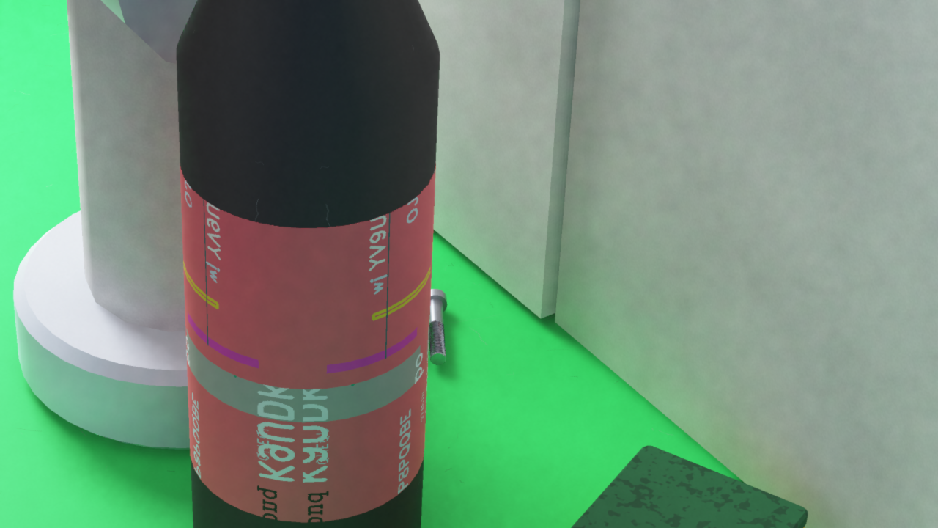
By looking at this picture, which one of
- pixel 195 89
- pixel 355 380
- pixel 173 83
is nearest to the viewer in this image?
pixel 195 89

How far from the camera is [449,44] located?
2.784ft

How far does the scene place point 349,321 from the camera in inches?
25.90

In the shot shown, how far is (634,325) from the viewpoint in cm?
81.2

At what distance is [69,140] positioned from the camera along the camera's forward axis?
3.128 feet

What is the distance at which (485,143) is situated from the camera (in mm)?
849

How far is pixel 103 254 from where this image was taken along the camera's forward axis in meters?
0.781

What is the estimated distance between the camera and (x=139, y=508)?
2.496 feet

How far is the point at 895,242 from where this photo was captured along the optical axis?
2.227 feet

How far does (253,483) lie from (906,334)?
20.6cm

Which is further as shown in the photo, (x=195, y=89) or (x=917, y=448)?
(x=917, y=448)

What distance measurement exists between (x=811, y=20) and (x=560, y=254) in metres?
0.187

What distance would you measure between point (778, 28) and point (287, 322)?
17.9cm

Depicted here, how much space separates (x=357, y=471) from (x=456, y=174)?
20.9 centimetres

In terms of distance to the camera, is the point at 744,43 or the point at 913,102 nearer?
the point at 913,102

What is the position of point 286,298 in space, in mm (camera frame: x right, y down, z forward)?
(-53, 10, 650)

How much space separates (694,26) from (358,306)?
0.157 m

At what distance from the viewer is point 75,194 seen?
3.015 ft

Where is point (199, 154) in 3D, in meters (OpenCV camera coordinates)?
(-0.077, -0.031, 0.639)

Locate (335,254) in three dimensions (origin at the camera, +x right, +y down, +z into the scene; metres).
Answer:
(-0.038, -0.003, 0.643)

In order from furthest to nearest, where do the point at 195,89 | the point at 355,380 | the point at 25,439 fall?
the point at 25,439
the point at 355,380
the point at 195,89

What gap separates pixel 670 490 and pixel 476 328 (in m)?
0.140

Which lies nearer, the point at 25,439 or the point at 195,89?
the point at 195,89
